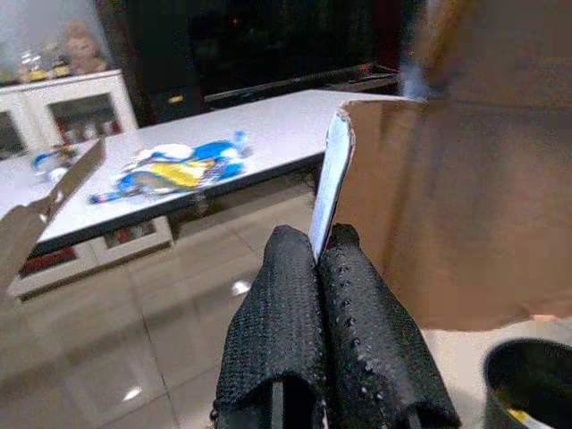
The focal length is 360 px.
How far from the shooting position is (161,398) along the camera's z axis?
3.515 feet

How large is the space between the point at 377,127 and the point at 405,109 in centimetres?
1.1

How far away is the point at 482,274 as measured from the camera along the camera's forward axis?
0.155 m

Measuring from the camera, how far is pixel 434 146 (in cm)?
13.3

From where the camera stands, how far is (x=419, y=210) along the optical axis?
0.141 m

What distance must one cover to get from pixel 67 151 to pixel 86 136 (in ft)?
2.524

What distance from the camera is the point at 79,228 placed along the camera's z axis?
52.4 cm

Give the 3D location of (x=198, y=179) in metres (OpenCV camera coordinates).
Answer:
(-0.141, -0.050, 0.578)

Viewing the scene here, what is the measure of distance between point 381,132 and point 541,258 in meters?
0.098

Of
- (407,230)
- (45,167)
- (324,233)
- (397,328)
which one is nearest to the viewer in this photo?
(397,328)

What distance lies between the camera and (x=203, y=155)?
678 millimetres

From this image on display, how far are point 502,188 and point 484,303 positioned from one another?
53 millimetres

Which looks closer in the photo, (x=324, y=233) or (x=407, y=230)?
(x=324, y=233)

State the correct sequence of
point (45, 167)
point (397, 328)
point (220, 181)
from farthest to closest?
point (45, 167)
point (220, 181)
point (397, 328)

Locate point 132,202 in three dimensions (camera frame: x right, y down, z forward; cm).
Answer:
(-24.9, -1.3, 58.1)

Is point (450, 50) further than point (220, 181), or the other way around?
point (220, 181)

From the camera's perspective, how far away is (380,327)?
0.061m

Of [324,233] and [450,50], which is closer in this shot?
[324,233]

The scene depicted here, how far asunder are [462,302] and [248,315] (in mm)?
128

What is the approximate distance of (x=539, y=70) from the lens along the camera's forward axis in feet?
0.385

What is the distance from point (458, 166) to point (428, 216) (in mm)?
22

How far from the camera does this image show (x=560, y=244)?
152 mm

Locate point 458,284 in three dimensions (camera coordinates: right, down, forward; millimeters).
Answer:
(74, 32, 155)
